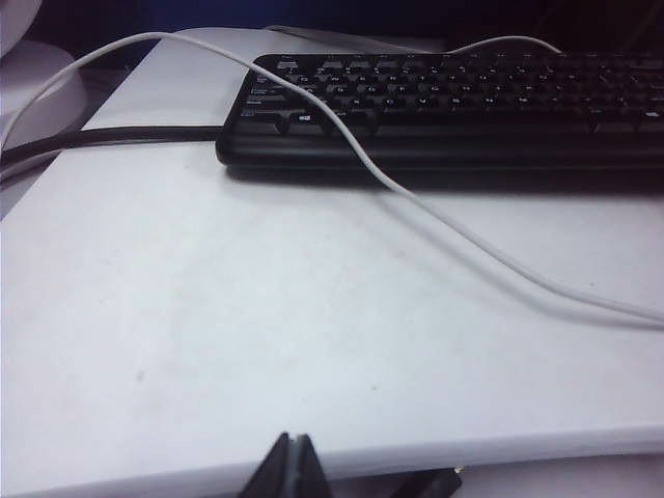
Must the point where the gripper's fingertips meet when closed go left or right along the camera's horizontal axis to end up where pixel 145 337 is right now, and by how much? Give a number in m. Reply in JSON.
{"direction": "left", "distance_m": 0.064}

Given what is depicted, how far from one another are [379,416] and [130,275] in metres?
0.121

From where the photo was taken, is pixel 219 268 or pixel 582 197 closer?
pixel 219 268

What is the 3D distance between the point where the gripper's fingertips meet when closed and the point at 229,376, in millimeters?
78

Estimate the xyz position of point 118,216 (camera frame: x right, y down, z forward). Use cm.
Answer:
(-10.9, -1.7, 23.2)

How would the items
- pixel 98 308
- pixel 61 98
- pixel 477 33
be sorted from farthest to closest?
pixel 477 33, pixel 61 98, pixel 98 308

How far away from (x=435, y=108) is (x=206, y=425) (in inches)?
7.45

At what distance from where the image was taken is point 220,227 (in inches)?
8.92

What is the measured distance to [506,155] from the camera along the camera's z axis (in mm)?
242

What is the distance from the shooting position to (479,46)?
0.422m

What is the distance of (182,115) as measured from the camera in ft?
1.021

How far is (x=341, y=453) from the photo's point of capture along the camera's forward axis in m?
0.148

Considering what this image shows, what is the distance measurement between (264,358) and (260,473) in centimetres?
9.1

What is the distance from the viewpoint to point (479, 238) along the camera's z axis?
0.225 meters

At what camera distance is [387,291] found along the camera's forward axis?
0.199 m

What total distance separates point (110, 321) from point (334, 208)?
11.5cm

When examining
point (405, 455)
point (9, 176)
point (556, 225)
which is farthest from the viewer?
point (9, 176)

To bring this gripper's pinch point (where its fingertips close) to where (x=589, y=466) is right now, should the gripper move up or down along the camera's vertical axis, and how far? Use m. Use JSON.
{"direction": "down", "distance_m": 0.038}

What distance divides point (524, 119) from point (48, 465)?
0.818 feet

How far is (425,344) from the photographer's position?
0.179 m

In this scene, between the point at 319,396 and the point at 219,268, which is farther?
the point at 219,268

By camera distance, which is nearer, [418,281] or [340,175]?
[418,281]

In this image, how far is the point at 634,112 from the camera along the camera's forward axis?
0.811 feet

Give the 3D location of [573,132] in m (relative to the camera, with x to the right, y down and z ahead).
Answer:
(0.119, -0.060, 0.242)

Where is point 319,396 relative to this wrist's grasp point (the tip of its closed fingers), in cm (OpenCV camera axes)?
(0.2, 1.2, 6.6)

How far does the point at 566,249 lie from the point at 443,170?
2.84 inches

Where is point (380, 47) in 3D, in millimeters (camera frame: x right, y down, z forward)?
(39, -203, 471)
